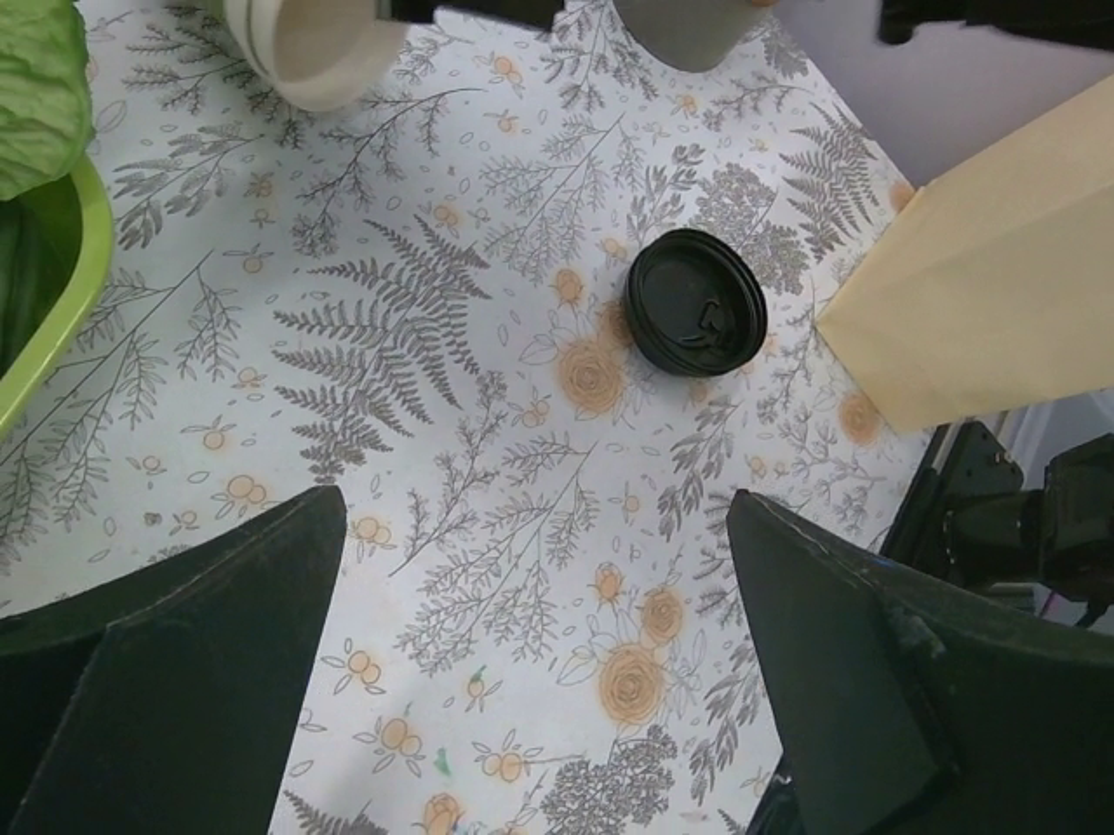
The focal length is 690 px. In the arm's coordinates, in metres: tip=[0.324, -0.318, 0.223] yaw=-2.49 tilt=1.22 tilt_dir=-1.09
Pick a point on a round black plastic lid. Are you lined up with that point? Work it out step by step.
Round black plastic lid: pixel (693, 303)
Going straight down, the gripper lands at: (360, 576)
Gap right in the picture ≈ 0.182 m
Gap up in the picture ≈ 0.169 m
Picture right, in the arm's axes = (cos(yaw), sin(yaw)) = (cos(-2.49), sin(-2.49)) = (-0.795, -0.606)
Picture up, in the arm's axes = (-sin(yaw), cos(yaw)) = (0.606, -0.795)
Move = gap right * picture right + gap up * picture up = 0.182 * (-0.795, -0.606) + 0.169 * (0.606, -0.795) = (-0.042, -0.245) m
New position = tip + move = (0.324, -0.318) + (-0.042, -0.245) = (0.282, -0.563) m
Length of the move = sqrt((-0.042)^2 + (-0.245)^2) = 0.249 m
Lined up (within 0.02 m)? 0.249 >= 0.02, so no
